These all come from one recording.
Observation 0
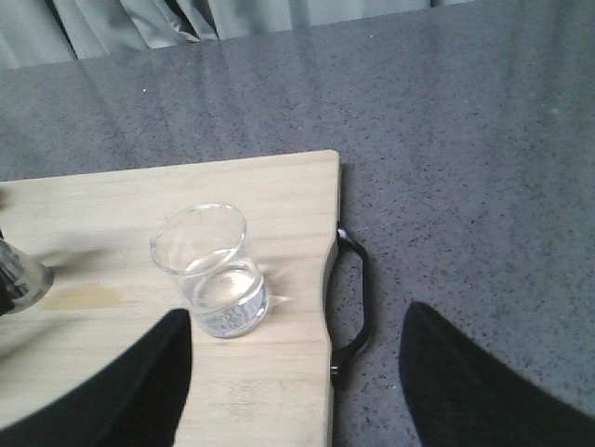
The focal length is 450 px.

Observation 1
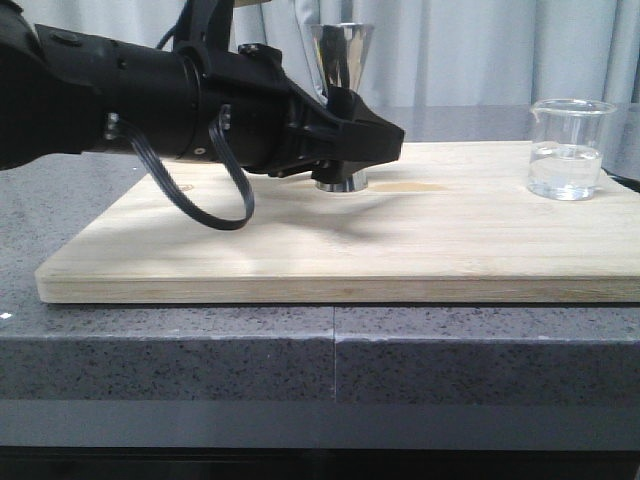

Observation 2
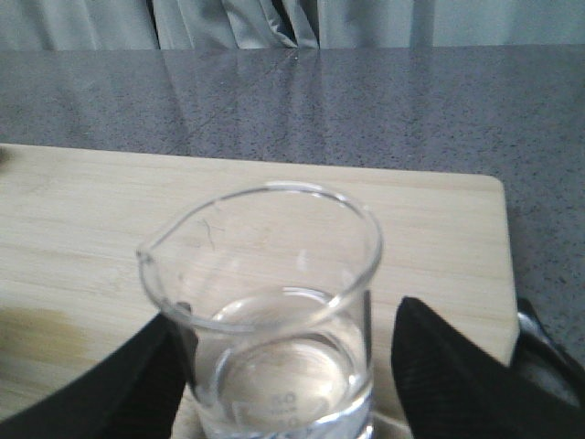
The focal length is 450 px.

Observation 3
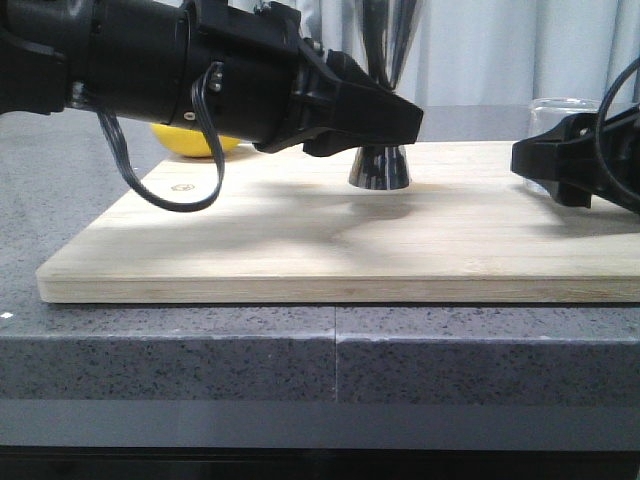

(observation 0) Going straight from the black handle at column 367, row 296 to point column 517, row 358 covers 82 mm.
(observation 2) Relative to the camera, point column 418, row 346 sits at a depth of 98 mm.
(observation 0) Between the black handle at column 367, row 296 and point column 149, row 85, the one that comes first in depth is the black handle at column 367, row 296.
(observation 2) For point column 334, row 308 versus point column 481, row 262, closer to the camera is point column 334, row 308.
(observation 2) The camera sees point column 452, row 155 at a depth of 280 mm.
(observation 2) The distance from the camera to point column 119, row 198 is 235 mm.
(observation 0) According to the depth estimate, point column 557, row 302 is 252 mm from the camera.
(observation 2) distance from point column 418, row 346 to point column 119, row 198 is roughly 185 mm
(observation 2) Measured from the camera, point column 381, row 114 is 349 mm away.
